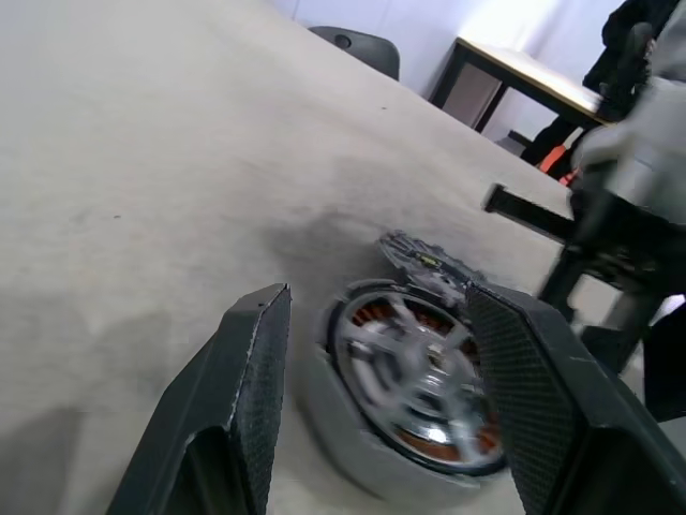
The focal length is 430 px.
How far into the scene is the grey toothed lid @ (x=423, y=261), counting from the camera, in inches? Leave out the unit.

8.1

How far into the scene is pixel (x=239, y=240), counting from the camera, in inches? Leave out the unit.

8.3

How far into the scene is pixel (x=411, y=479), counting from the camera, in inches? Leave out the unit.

4.8

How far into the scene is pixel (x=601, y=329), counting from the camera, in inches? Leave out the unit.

6.8

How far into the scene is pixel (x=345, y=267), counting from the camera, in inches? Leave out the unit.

8.9

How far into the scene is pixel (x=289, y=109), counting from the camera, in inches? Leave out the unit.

13.7

